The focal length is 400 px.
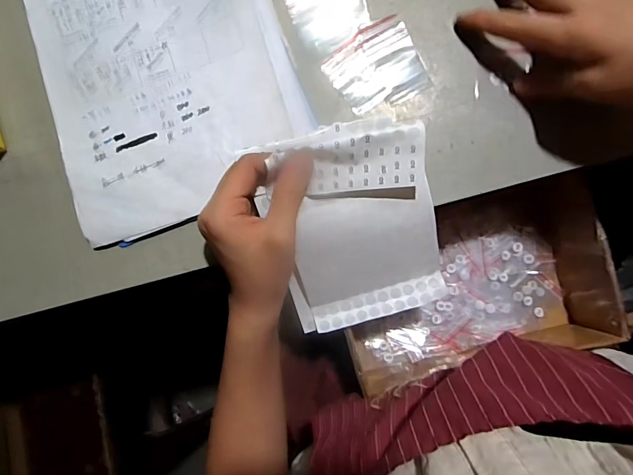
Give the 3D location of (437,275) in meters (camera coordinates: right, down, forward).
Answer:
(0.112, 0.036, 0.392)

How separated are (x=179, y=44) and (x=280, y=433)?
37.4 centimetres

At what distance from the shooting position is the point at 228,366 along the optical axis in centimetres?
34.7

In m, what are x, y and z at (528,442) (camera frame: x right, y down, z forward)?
(0.116, 0.113, 0.234)

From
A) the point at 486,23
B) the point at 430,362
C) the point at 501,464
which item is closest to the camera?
the point at 501,464

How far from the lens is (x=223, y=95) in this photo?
357mm

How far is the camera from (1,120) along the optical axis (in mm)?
370

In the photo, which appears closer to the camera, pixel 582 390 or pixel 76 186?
pixel 582 390

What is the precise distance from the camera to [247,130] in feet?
1.16

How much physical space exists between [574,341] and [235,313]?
1.205 ft

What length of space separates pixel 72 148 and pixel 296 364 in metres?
0.33

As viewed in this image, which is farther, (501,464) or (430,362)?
(430,362)

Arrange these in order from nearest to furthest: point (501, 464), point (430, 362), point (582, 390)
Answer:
1. point (501, 464)
2. point (582, 390)
3. point (430, 362)

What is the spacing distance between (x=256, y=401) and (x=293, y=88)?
0.28m

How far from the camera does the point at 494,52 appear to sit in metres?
0.35

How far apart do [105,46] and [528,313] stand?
50.9 centimetres

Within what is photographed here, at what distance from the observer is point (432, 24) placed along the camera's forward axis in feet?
1.18

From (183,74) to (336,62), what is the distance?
0.14 m

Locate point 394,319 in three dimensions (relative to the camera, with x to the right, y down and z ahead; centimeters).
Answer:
(8.5, 9.2, 45.9)

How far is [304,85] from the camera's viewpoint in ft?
1.18

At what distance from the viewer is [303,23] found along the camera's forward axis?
14.14 inches

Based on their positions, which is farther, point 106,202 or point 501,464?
point 106,202

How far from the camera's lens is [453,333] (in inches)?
17.80
